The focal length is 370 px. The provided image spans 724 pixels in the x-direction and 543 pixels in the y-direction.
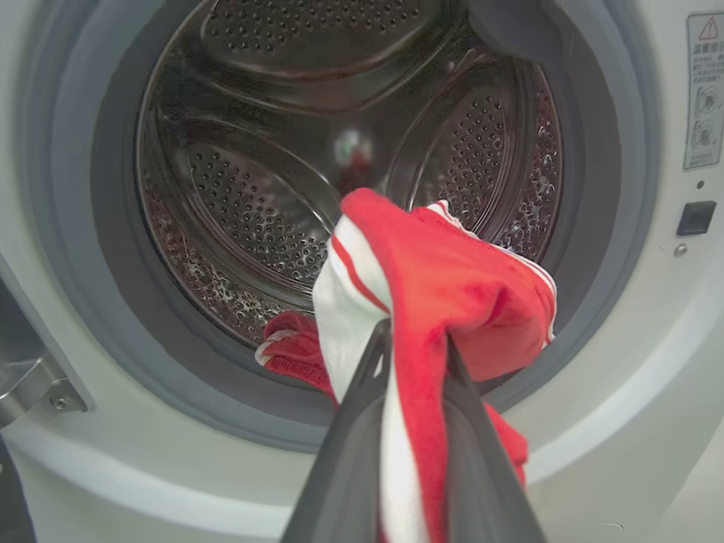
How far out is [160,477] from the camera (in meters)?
0.267

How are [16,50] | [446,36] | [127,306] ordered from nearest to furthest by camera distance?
[16,50], [127,306], [446,36]

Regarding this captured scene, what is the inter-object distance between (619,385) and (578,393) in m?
0.028

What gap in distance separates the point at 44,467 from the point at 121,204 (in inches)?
6.74

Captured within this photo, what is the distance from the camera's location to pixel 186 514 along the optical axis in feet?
0.894

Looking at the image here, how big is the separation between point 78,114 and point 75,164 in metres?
0.022

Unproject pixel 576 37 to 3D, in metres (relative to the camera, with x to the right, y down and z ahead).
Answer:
(0.101, -0.112, 0.160)

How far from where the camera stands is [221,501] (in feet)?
0.931

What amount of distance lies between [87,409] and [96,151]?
0.153 metres

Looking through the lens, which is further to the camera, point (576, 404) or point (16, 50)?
point (576, 404)

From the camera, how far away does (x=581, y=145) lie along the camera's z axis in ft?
0.717

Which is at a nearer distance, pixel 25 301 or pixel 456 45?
pixel 25 301

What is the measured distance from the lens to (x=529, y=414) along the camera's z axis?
0.853 ft

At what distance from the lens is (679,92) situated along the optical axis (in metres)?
0.165

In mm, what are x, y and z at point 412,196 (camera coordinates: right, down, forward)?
(73, -108, 526)

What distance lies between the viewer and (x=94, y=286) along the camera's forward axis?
0.195 m

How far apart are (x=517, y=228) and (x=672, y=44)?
1.181 feet

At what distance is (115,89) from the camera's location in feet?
0.537

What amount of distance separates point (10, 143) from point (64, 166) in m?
0.021

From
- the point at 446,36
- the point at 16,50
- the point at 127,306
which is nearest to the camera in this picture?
the point at 16,50

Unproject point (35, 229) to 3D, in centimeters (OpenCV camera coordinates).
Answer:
(-14.9, -1.9, 18.0)

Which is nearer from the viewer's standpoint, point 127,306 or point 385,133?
point 127,306

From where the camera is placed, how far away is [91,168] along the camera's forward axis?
0.172 meters
